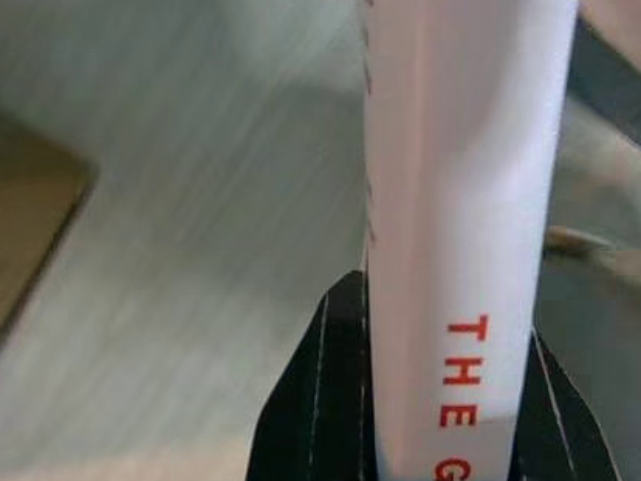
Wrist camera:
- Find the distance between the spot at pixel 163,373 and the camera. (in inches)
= 27.5
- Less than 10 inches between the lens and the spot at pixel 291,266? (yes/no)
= No
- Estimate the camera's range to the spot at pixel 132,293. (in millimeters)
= 693
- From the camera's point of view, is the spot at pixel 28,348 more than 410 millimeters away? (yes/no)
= Yes
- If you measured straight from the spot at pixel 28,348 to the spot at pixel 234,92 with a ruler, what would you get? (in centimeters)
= 35.5
